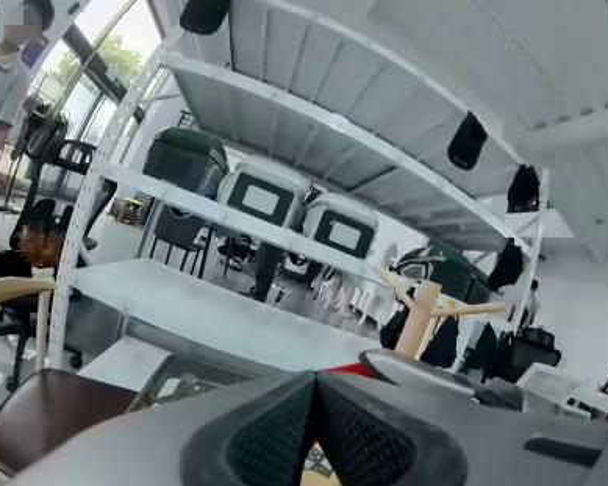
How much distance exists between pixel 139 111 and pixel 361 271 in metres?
6.308

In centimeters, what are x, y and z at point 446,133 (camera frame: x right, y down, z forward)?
(73.4, -58.2, 106.6)

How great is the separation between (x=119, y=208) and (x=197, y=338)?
5250mm

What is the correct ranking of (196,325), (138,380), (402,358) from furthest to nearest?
1. (138,380)
2. (196,325)
3. (402,358)

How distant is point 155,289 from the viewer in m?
0.808

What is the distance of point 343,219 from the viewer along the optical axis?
2.974 ft

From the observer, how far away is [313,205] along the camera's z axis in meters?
0.904

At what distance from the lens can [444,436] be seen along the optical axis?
4.9cm

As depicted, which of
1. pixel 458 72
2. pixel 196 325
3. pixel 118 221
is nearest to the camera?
pixel 196 325

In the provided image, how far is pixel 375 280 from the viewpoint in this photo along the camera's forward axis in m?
0.772

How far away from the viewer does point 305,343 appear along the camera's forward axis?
93.0 cm

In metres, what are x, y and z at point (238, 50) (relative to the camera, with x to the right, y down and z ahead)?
(-0.347, -1.018, 1.042)

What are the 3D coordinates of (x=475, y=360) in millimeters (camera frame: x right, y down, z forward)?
(758, 508, 822)

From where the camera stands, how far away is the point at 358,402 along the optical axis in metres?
0.076

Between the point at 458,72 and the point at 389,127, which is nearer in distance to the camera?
the point at 389,127

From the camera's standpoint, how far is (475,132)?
30.63 inches

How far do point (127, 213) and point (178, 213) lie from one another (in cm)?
443.9

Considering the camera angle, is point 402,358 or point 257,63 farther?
point 257,63

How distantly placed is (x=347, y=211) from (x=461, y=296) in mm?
748

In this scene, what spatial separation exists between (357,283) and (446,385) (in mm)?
4028

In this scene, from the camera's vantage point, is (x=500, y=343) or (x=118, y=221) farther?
(x=118, y=221)

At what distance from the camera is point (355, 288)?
401.1 centimetres

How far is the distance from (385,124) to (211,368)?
1.413 meters
